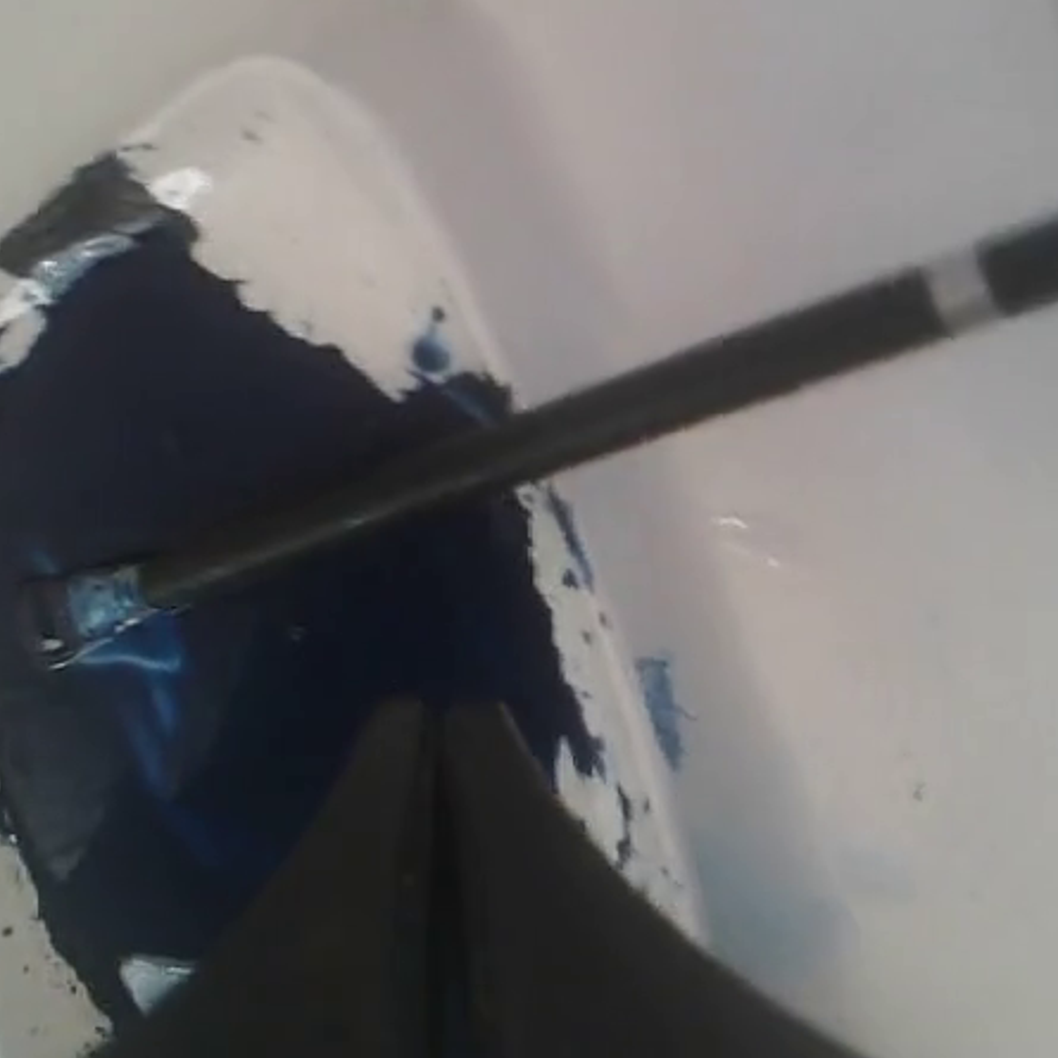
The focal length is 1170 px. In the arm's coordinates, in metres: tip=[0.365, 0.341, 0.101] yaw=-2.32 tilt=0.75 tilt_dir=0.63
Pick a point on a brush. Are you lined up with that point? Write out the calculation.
Brush: at (607, 422)
Where the gripper would land if lowered straight down: (809, 600)
Gap right in the image: about -0.039 m
Gap up in the image: about 0.024 m
Image right, in the arm's axes = (cos(yaw), sin(yaw)) = (cos(-2.32), sin(-2.32)) = (-0.681, -0.732)
Image up, in the arm's axes = (-sin(yaw), cos(yaw)) = (0.732, -0.681)
Move = gap right * image right + gap up * image up = -0.039 * (-0.681, -0.732) + 0.024 * (0.732, -0.681) = (0.044, 0.012) m
Target = tip + move = (0.365, 0.341) + (0.044, 0.012) = (0.409, 0.353) m
Length of the move = sqrt(0.044^2 + 0.012^2) = 0.046 m
Lined up (within 0.02 m)? 0.046 >= 0.02, so no
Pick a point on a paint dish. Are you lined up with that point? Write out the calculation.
Paint dish: at (300, 160)
Where the gripper would land if lowered straight down: (809, 600)
Gap right in the image: about -0.099 m
Gap up in the image: about 0.068 m
Image right, in the arm's axes = (cos(yaw), sin(yaw)) = (cos(-2.32), sin(-2.32)) = (-0.681, -0.732)
Image up, in the arm's axes = (-sin(yaw), cos(yaw)) = (0.732, -0.681)
Move = gap right * image right + gap up * image up = -0.099 * (-0.681, -0.732) + 0.068 * (0.732, -0.681) = (0.117, 0.026) m
Target = tip + move = (0.365, 0.341) + (0.117, 0.026) = (0.482, 0.367) m
Length of the move = sqrt(0.117^2 + 0.026^2) = 0.120 m
Lined up (within 0.02 m)? 0.120 >= 0.02, so no
